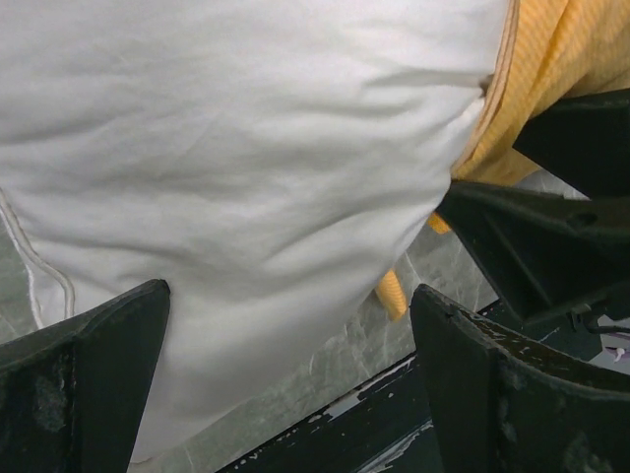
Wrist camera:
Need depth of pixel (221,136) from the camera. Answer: 13.3 cm
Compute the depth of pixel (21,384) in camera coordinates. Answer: 7.0 cm
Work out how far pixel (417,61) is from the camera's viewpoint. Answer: 14.4 cm
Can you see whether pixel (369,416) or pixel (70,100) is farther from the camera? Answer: Pixel (369,416)
